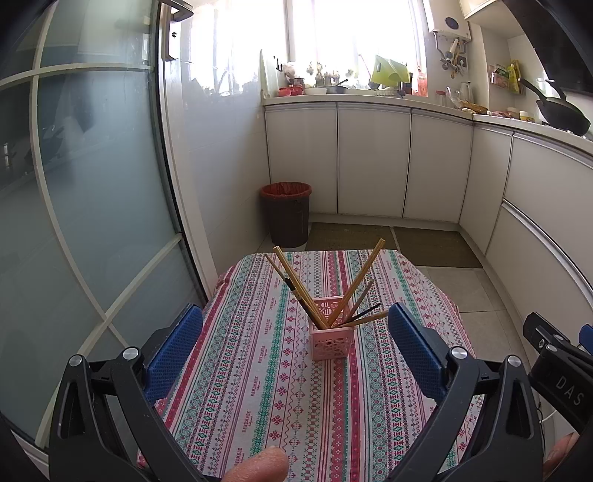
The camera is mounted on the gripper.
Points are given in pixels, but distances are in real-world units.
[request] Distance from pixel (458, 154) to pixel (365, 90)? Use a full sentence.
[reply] The segment joining pixel (365, 90) and pixel (458, 154) has a length of 84.1 cm.
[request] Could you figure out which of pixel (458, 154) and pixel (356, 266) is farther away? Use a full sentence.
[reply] Of the two, pixel (458, 154) and pixel (356, 266), the farther is pixel (458, 154).
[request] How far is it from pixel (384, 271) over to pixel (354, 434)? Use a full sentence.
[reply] In the real scene, pixel (384, 271) and pixel (354, 434) are separated by 43.2 cm, point to point.
